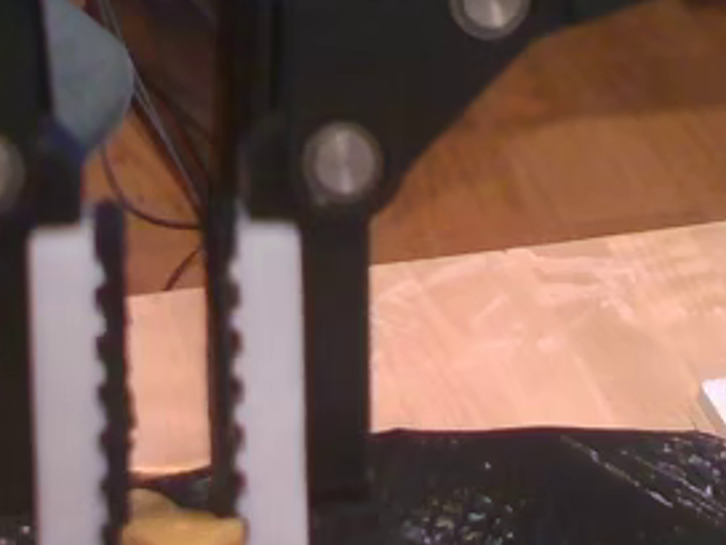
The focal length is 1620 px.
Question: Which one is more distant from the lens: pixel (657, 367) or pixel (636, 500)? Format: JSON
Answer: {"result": "pixel (657, 367)"}

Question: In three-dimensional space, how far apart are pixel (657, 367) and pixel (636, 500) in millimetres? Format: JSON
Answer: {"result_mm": 157}

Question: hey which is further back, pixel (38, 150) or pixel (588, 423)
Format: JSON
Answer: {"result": "pixel (588, 423)"}

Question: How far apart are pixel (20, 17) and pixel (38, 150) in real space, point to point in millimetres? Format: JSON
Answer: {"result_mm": 12}

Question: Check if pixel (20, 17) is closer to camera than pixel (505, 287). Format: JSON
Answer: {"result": true}

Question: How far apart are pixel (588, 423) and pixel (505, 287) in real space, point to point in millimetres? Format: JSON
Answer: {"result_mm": 82}

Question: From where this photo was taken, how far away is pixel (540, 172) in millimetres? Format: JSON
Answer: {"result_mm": 1972}

